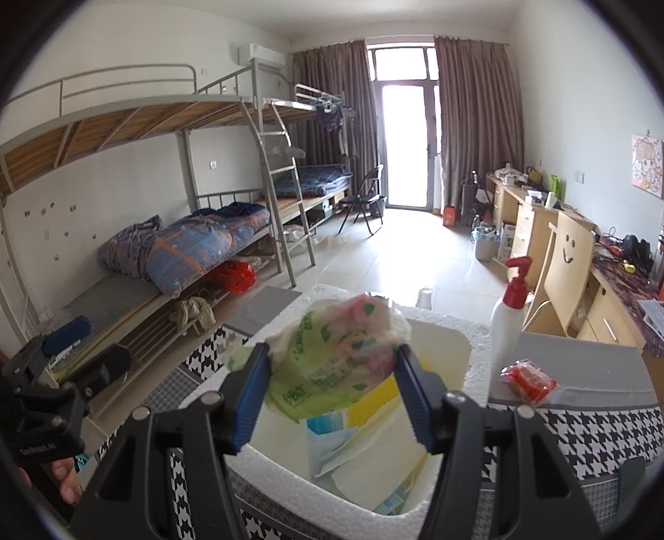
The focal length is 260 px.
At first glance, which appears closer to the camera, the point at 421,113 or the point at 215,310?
the point at 215,310

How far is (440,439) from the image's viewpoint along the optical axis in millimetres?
60

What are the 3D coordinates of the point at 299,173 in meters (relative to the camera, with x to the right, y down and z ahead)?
(-0.466, -1.520, 3.307)

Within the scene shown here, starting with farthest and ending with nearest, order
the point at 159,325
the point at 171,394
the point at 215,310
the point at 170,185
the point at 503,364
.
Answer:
the point at 170,185 → the point at 215,310 → the point at 159,325 → the point at 171,394 → the point at 503,364

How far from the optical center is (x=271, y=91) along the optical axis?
2.843 metres

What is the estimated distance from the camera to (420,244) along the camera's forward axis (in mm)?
2572

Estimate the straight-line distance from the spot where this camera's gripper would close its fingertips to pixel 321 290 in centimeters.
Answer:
11.9

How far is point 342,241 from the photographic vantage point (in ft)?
9.072

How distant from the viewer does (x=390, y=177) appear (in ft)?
11.586

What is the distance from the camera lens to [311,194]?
114.40 inches

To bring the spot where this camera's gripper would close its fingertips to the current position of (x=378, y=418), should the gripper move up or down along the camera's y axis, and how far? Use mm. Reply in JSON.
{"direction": "down", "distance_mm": 76}

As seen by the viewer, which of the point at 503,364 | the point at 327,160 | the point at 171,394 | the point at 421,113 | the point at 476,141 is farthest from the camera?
the point at 327,160

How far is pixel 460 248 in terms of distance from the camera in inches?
96.80

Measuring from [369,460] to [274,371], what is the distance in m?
0.134

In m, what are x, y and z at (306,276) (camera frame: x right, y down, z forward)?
(-0.228, -0.058, 2.163)

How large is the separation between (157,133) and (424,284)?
271.9 cm

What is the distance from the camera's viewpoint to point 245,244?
1.691m

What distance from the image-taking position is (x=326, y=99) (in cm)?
244.2

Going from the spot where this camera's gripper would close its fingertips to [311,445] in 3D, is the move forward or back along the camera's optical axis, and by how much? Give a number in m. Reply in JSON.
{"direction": "forward", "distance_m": 0.044}

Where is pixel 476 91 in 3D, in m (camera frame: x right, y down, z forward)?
(1.902, -2.534, 2.231)

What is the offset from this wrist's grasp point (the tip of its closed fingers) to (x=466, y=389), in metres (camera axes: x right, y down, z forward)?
(0.082, 0.030, 0.004)

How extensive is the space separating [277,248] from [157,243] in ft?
3.724

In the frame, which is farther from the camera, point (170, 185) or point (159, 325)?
point (170, 185)

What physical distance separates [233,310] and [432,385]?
1.861 meters

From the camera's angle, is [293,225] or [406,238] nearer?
[293,225]

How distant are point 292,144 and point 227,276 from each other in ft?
8.772

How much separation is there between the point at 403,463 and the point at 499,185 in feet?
8.818
